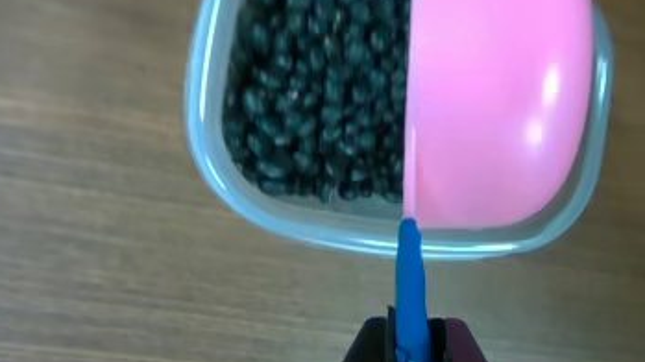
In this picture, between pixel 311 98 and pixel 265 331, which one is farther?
pixel 265 331

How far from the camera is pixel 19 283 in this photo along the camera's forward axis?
0.262 metres

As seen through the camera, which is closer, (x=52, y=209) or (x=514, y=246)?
(x=514, y=246)

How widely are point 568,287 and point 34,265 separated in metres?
0.260

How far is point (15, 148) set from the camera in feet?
0.838

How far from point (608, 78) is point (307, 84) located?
0.408ft

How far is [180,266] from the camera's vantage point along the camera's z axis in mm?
275

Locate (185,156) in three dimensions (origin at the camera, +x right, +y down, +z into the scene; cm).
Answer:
(-5.7, -1.1, 27.0)

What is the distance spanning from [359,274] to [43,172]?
0.467 feet

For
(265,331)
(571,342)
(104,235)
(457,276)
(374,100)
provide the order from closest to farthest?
(374,100)
(104,235)
(265,331)
(457,276)
(571,342)

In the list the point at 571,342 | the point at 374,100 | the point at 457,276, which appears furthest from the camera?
the point at 571,342

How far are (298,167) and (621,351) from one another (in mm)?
241

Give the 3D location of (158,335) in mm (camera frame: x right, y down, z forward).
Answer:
(-68, 65, 276)

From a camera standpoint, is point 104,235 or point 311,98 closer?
point 311,98

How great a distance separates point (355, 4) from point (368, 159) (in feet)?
0.210

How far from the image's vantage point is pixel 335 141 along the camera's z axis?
0.238m

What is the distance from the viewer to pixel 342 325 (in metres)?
0.296

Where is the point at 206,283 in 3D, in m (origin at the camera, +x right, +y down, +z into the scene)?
(-0.049, 0.044, 0.279)

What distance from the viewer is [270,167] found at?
0.216m

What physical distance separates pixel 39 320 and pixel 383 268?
0.146m

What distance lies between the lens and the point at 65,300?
0.266m

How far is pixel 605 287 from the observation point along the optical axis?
13.07 inches

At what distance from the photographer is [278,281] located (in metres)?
0.286
